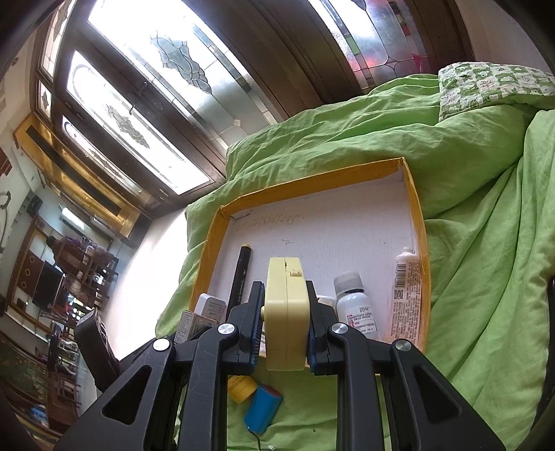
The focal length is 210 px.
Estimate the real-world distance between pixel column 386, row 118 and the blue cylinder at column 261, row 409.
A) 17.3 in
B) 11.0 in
A
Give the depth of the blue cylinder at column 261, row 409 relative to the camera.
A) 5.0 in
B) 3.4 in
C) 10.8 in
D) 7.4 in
D
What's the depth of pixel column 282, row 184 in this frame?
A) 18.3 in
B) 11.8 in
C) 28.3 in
B
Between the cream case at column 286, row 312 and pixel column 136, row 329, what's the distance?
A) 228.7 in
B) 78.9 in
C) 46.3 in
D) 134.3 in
B
